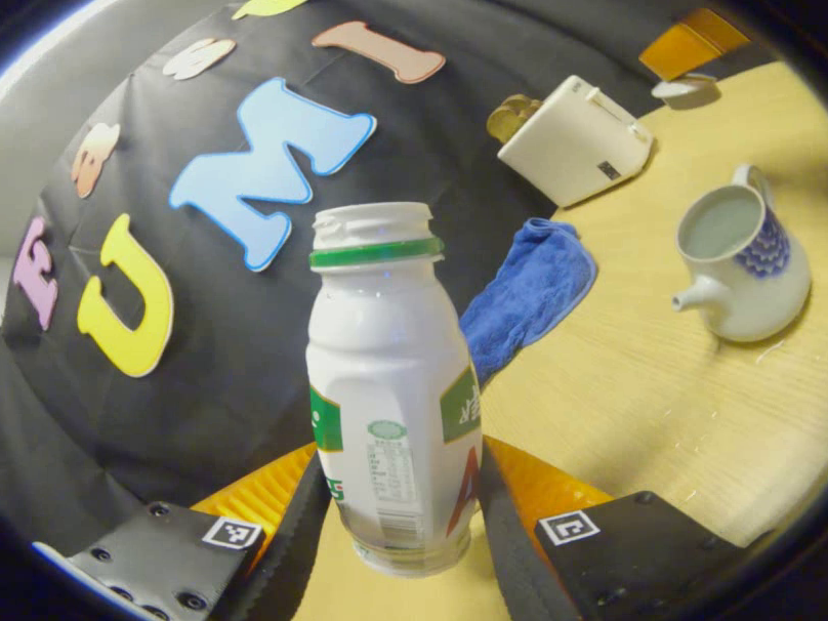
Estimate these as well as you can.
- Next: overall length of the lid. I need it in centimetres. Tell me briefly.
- Around 3.2 cm long.
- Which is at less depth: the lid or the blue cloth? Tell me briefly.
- The lid.
